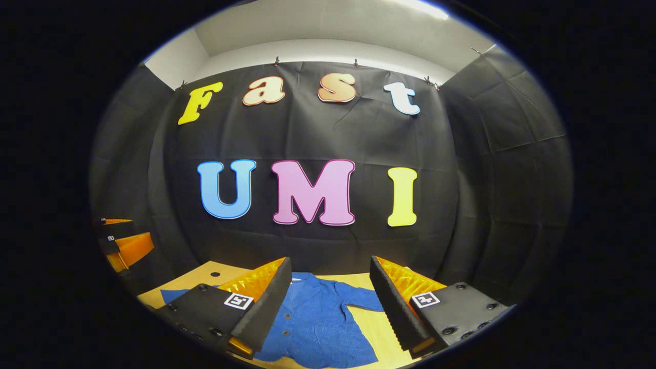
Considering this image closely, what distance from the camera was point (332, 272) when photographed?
0.717 meters

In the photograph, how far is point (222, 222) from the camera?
666 mm

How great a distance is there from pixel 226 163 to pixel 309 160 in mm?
406

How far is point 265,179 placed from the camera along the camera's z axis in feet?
2.228

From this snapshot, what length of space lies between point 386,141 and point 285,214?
600 millimetres

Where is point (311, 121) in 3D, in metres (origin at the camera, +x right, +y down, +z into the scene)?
(-0.080, -0.351, 0.693)

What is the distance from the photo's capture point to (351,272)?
720 mm

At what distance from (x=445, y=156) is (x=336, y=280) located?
928 mm

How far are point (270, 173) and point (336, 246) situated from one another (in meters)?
0.469

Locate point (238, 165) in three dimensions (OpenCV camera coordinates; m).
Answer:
(-0.420, -0.119, 0.667)

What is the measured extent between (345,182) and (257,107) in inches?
24.39

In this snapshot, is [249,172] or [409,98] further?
[409,98]

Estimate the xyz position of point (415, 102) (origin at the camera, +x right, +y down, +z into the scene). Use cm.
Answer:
(51.1, -57.9, 74.3)

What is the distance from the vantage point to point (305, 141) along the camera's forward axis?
0.690 m

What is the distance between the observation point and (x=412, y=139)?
72.5 cm

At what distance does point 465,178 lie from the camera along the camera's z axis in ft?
2.307

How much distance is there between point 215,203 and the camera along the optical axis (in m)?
0.650

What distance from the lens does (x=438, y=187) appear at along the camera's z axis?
0.724 metres

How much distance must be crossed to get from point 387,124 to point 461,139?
0.509m
